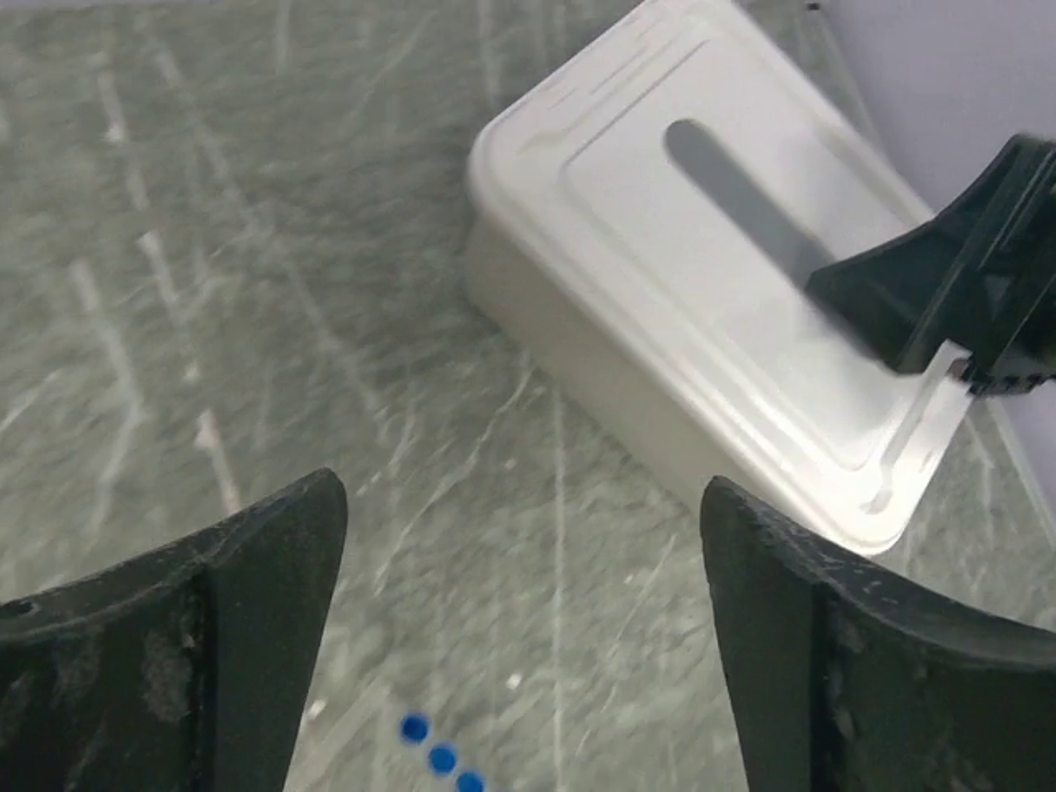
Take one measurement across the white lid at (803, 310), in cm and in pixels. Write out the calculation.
True span: about 28.3 cm
Edges: (566, 65), (940, 451)
Span in pixels = sqrt((940 - 566)^2 + (451 - 65)^2) = 537 px
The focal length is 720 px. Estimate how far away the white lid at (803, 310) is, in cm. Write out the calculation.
Distance = focal length * true span / span in pixels = 720 * 28.3 / 537 = 37.9 cm
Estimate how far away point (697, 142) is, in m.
0.37
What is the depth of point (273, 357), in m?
0.42
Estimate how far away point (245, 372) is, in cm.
41.6
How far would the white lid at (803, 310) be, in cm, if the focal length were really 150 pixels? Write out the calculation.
Distance = focal length * true span / span in pixels = 150 * 28.3 / 537 = 7.9 cm
